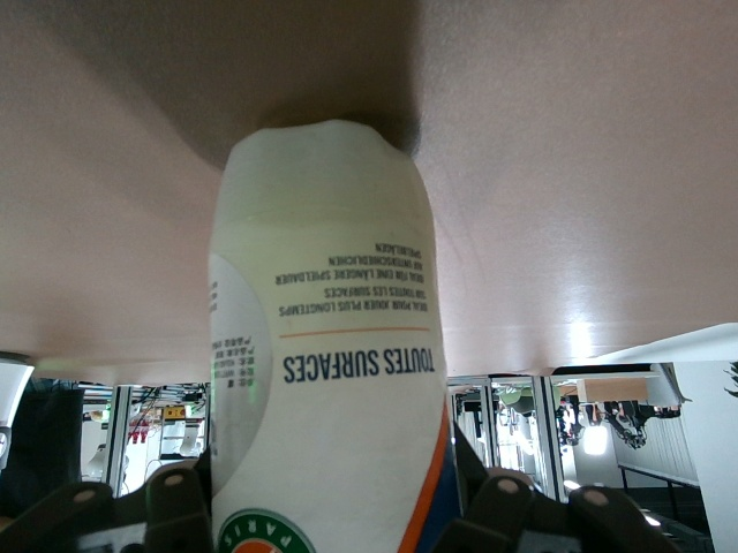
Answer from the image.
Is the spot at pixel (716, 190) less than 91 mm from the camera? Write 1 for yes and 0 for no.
0
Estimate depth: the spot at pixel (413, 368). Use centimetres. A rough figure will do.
12 cm
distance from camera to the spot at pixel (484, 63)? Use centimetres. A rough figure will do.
12 cm
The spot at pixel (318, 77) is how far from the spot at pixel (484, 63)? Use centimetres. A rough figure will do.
4 cm
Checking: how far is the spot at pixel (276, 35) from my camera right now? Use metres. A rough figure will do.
0.11 m
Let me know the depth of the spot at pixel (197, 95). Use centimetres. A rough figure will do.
13 cm
